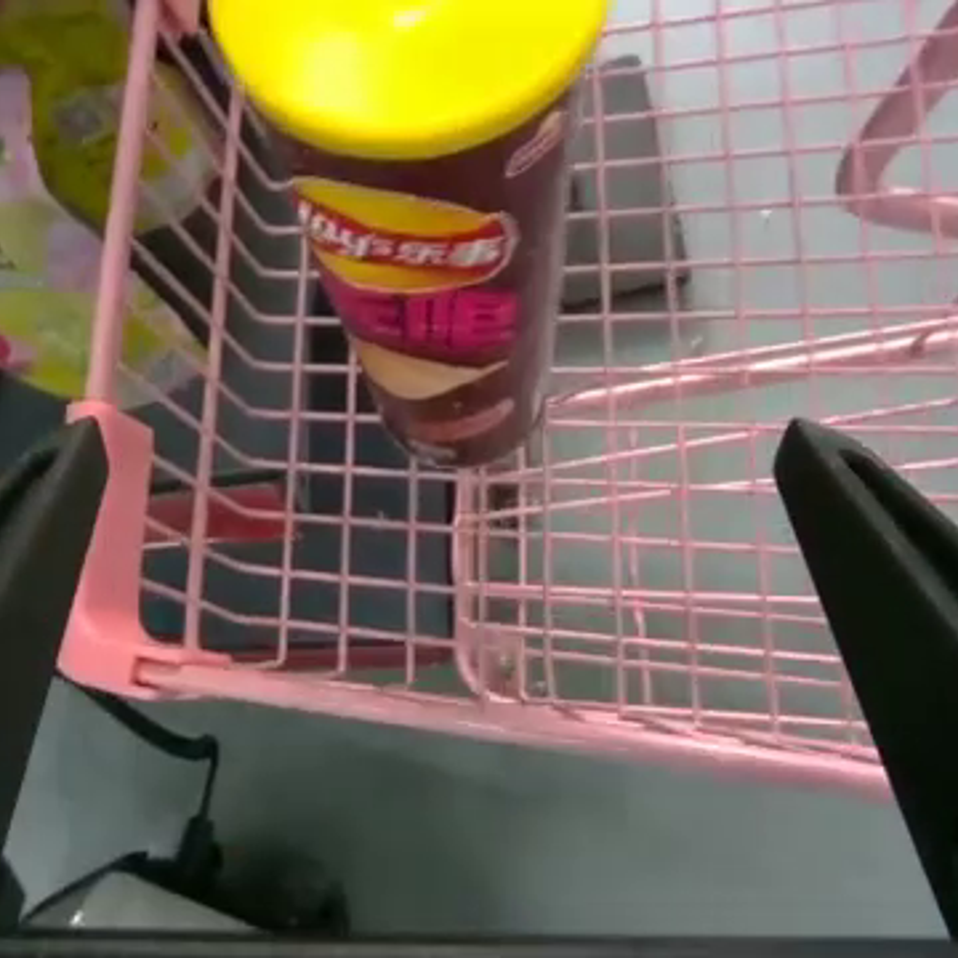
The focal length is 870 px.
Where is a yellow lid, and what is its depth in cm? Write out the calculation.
Pixel: (387, 78)
Edges: (243, 79), (570, 79)
Size in the image = 570 - 243 = 327 px
True size ≈ 5.3 cm
Depth = focal length · true size / size in the image = 870 · 5.3 / 327 = 14.1 cm
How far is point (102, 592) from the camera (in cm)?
23.3
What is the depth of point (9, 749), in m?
0.091
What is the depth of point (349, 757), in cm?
95.4
